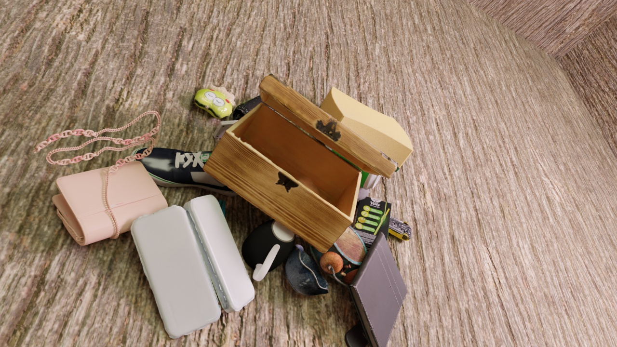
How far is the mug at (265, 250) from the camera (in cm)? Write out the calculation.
Endpoints: (246, 264), (289, 230)
Physical size ≈ 10.4 cm
Size in the image = sqrt((289 - 246)^2 + (264 - 230)^2) = 55 px
Focal length ≈ 440 px
Depth = focal length * physical size / size in the image = 440 * 10.4 / 55 = 83.2 cm
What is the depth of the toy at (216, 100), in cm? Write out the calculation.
Endpoints: (198, 90), (232, 112)
Physical size ≈ 9.6 cm
Size in the image = sqrt((232 - 198)^2 + (112 - 90)^2) = 40 px
Depth = focal length * physical size / size in the image = 440 * 9.6 / 40 = 105.6 cm
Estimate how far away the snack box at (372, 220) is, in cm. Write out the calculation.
Endpoints: (367, 197), (367, 249)
Physical size ≈ 12.6 cm
Size in the image = 249 - 197 = 52 px
Depth = focal length * physical size / size in the image = 440 * 12.6 / 52 = 106.6 cm
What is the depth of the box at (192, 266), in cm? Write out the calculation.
Endpoints: (171, 205), (214, 322)
Physical size ≈ 21.0 cm
Size in the image = sqrt((214 - 171)^2 + (322 - 205)^2) = 125 px
Depth = focal length * physical size / size in the image = 440 * 21.0 / 125 = 73.9 cm
